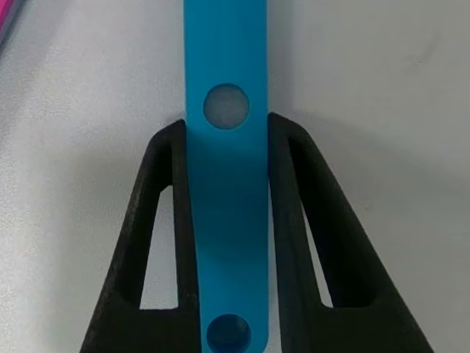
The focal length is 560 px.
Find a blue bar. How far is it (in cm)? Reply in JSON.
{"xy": [226, 20], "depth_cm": 11.6}
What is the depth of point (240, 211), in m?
0.121
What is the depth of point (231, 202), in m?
0.120
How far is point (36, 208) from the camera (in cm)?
13.0
